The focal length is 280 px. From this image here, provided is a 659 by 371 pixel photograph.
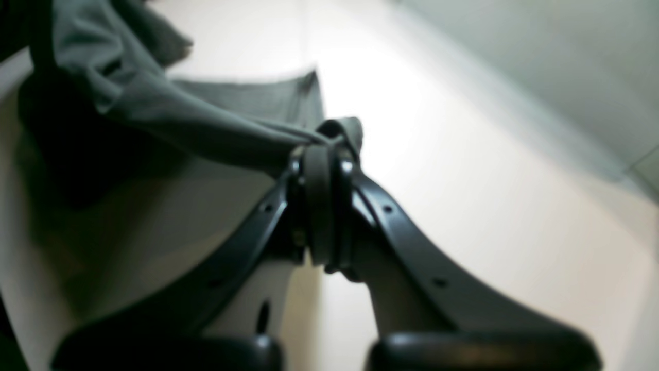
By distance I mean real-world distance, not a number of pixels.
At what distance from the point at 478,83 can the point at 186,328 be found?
619 millimetres

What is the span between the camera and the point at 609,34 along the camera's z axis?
41.6 cm

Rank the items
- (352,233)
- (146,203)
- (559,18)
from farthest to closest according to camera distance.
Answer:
(559,18), (146,203), (352,233)

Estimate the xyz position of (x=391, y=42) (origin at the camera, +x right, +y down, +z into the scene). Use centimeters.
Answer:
(12.3, -28.7, 56.4)

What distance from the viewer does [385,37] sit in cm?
57.0

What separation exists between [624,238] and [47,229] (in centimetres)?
74.2

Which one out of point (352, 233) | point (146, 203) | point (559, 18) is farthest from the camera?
point (559, 18)

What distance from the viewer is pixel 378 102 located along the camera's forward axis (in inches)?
18.51

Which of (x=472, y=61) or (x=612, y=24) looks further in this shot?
(x=472, y=61)

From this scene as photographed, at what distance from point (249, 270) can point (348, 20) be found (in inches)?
24.92

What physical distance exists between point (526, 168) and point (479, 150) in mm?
77

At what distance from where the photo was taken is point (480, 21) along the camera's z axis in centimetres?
54.3

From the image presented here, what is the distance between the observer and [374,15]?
60.7cm

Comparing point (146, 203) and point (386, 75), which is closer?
point (146, 203)

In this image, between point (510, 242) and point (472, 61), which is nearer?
point (510, 242)

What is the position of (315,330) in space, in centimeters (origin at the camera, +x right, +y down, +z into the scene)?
(-1.6, 15.0, 29.4)

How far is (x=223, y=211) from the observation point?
319 mm

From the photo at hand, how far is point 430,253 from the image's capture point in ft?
0.213

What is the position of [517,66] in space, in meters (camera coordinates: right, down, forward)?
(0.355, -0.227, 0.532)

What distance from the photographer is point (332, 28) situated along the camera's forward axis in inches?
22.01

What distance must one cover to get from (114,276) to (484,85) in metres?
0.641

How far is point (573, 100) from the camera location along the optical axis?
19.34 inches

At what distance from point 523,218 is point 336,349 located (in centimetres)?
31.1
